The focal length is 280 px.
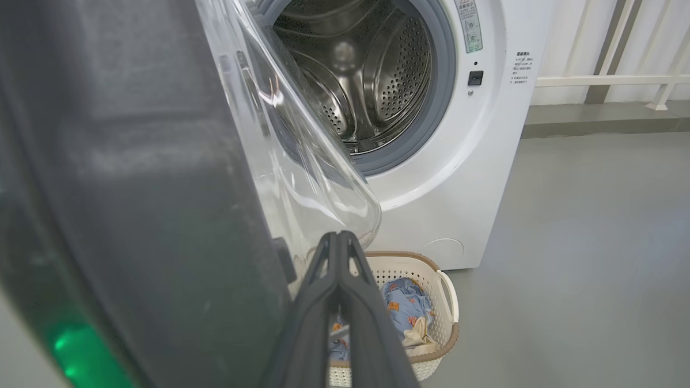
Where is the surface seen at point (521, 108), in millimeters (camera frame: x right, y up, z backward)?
(278, 134, -436)

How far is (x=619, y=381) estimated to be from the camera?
459 millimetres

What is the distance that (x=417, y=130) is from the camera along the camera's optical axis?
1.547 feet

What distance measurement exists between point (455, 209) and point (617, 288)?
43.6 centimetres

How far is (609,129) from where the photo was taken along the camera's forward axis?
1258mm

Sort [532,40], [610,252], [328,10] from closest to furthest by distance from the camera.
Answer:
[532,40] < [328,10] < [610,252]

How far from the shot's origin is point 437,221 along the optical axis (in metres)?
0.57

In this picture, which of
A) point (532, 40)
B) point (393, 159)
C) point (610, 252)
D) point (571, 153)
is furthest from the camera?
point (571, 153)

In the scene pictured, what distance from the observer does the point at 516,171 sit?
1023 millimetres

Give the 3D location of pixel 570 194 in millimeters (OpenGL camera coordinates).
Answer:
(730, -3, -894)

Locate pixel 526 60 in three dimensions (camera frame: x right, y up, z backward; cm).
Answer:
(26.1, 19.2, -39.3)

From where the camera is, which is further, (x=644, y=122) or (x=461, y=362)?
(x=644, y=122)

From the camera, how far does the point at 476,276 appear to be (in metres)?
0.67

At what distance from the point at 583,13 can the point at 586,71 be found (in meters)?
0.28

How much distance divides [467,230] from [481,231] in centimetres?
3.1

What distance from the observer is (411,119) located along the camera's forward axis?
488mm

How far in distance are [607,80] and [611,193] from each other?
2.434 feet

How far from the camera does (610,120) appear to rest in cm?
124.1

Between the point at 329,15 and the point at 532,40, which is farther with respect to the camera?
the point at 329,15

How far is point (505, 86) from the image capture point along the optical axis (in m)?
0.41

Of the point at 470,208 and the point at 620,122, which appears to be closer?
the point at 470,208

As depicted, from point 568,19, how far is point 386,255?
1.33m

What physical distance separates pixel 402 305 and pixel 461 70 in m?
0.41
